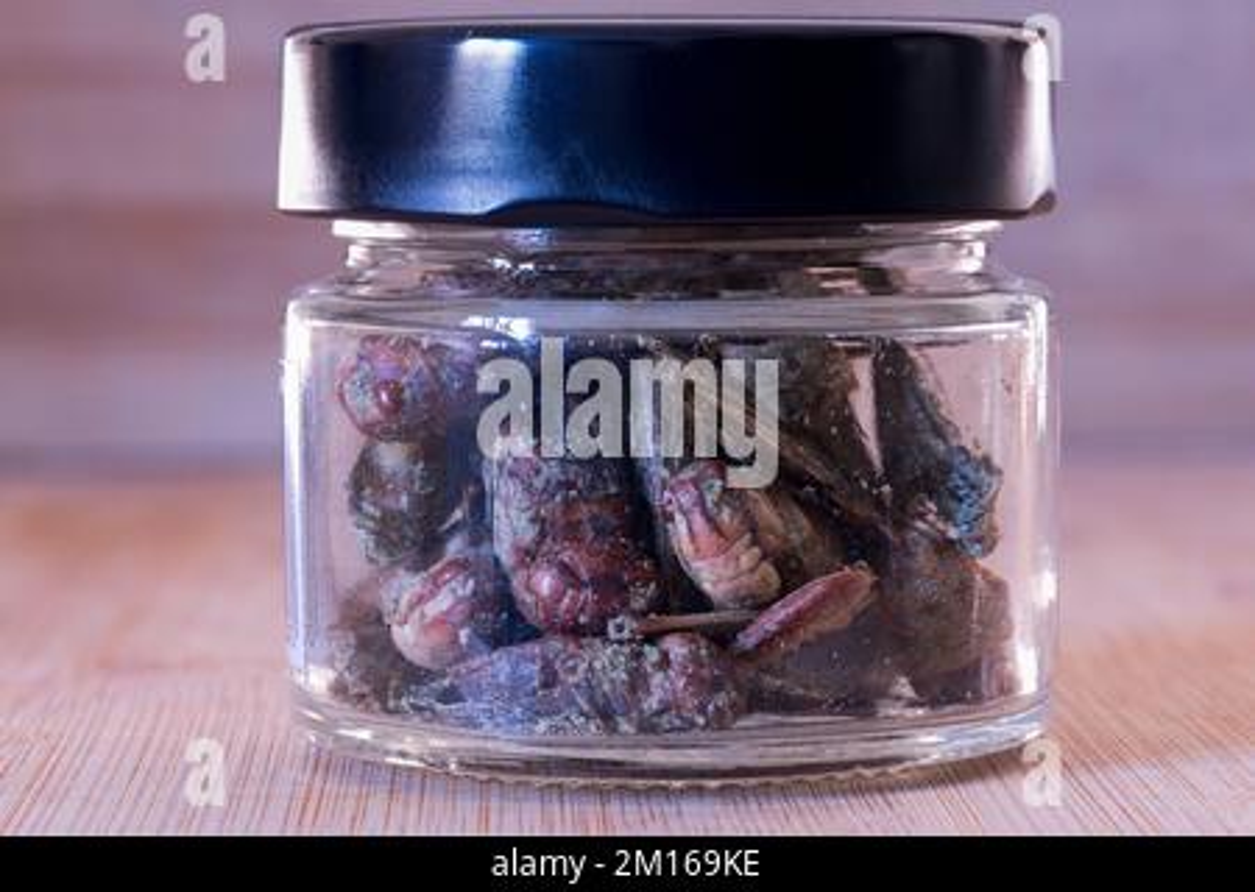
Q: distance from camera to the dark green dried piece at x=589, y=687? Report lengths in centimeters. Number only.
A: 35.9
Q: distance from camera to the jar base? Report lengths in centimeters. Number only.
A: 36.1
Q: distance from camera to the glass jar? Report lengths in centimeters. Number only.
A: 35.9
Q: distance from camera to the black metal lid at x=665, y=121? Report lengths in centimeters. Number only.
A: 35.4
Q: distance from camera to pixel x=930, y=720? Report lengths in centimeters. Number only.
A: 37.1
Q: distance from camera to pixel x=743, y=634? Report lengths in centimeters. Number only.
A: 35.8
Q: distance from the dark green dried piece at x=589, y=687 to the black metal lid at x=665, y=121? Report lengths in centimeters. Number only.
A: 4.9
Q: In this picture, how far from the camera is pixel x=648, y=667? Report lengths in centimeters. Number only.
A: 35.7
